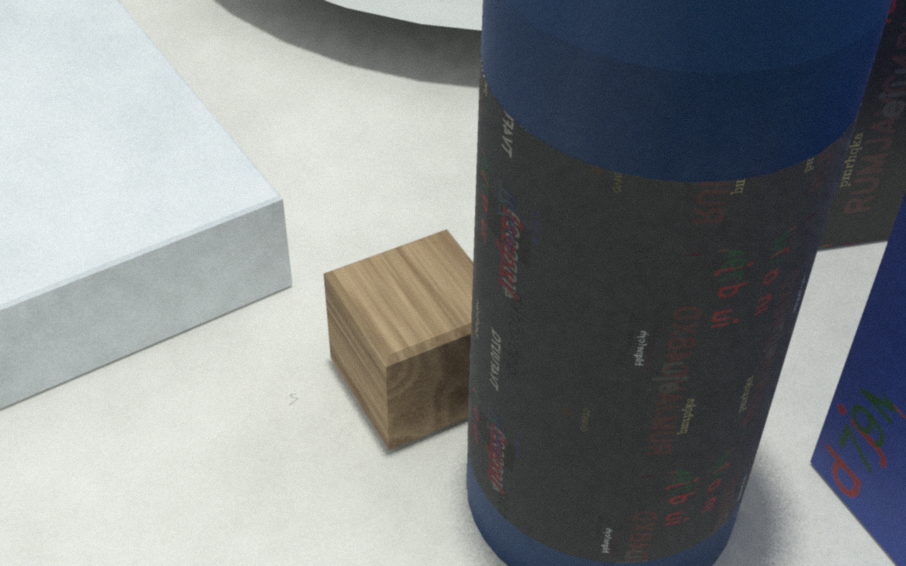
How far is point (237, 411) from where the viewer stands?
0.911 feet

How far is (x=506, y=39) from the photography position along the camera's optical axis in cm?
17.1

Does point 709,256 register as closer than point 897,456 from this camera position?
Yes

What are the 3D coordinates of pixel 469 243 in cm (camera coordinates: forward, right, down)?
(31.7, 0.4, -1.0)

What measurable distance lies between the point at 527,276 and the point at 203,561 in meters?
0.10

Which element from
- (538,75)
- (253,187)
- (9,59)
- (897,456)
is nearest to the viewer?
(538,75)

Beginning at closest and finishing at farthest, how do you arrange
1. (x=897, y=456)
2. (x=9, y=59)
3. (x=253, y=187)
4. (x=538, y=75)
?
(x=538, y=75) → (x=897, y=456) → (x=253, y=187) → (x=9, y=59)

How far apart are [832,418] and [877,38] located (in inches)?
4.27

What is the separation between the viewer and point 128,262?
271mm

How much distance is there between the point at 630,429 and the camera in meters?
0.21

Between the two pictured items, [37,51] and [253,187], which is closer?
[253,187]

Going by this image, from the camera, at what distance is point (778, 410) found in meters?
0.28

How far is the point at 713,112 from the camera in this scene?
0.16 m

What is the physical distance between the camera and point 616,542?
0.23 metres

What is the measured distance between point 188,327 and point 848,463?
0.490 ft

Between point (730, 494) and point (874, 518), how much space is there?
41 millimetres

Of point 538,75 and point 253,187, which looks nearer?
point 538,75

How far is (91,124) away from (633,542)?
0.16 metres

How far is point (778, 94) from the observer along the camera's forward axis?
0.16 m

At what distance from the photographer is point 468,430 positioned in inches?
9.78

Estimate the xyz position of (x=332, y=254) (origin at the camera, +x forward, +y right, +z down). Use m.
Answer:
(0.313, -0.030, -0.007)

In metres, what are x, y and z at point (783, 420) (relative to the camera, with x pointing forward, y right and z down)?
(0.278, 0.073, 0.030)

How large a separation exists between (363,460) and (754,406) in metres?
0.09
